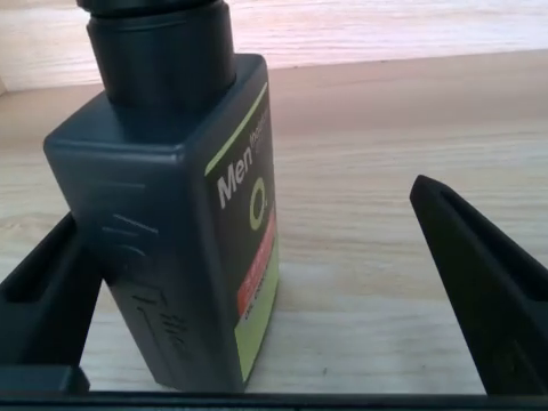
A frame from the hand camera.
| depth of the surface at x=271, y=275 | 14.3 centimetres |
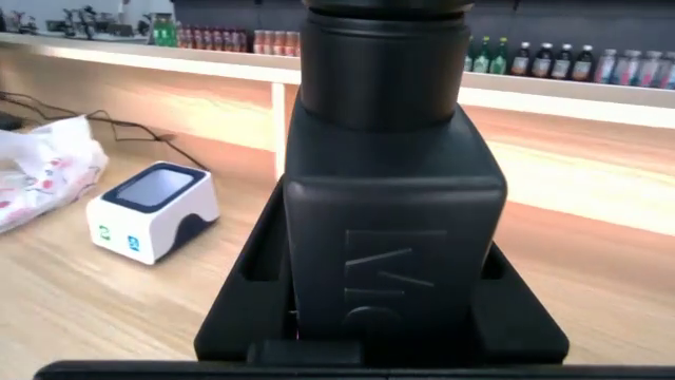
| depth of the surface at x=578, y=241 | 44.3 centimetres |
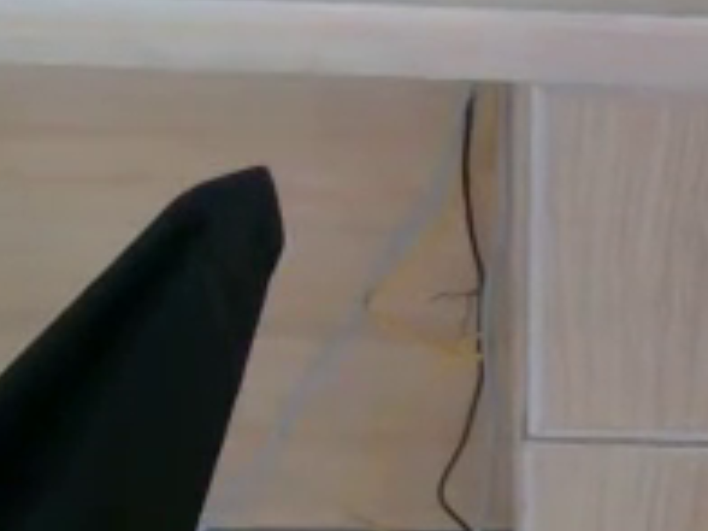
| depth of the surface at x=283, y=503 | 127.7 centimetres |
